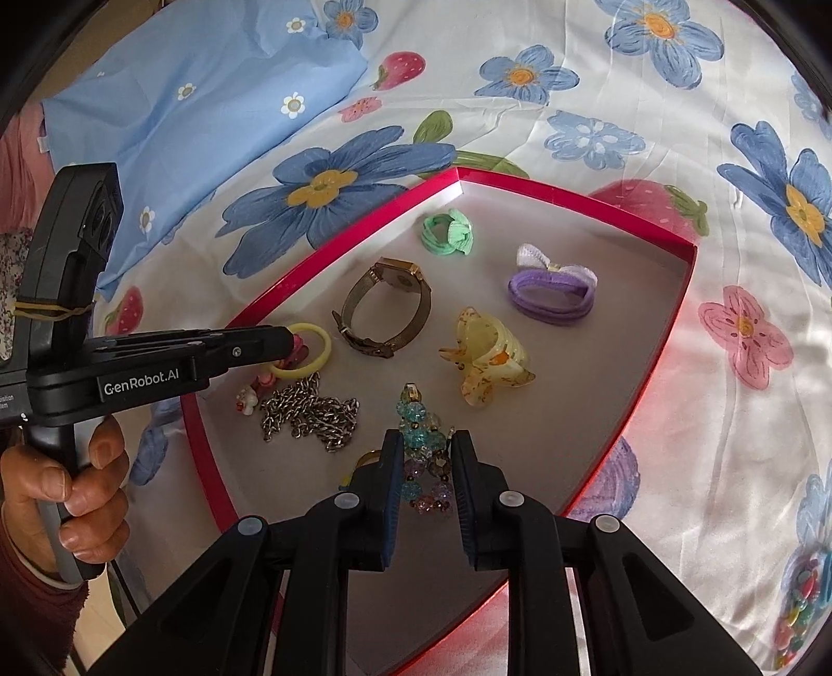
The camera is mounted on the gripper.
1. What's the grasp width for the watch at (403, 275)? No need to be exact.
~6 cm.
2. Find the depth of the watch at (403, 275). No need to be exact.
~19 cm.
